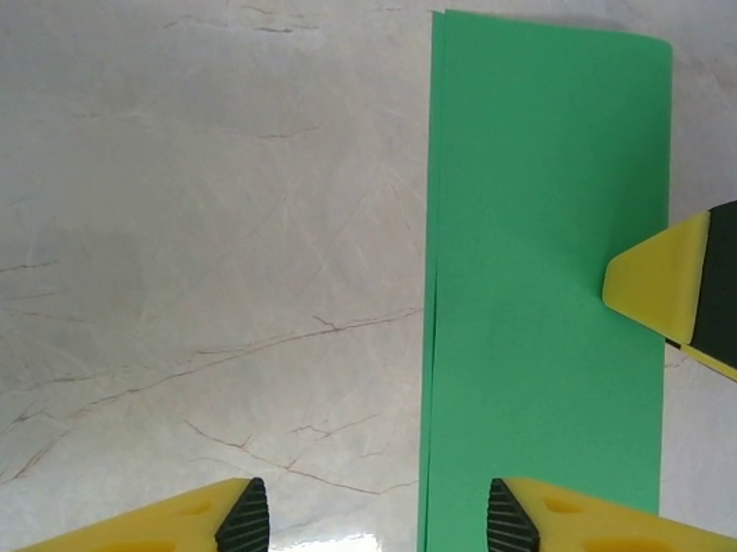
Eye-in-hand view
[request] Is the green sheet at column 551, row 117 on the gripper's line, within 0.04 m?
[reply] No
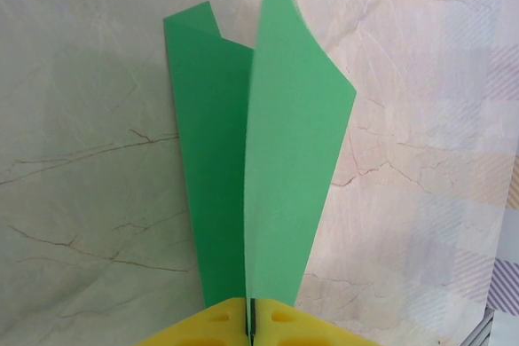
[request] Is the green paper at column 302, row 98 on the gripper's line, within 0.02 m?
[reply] No
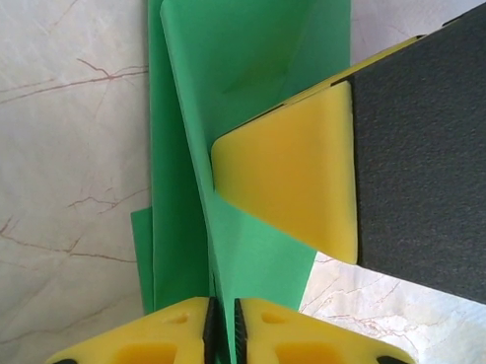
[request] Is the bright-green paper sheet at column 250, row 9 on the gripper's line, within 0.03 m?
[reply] No
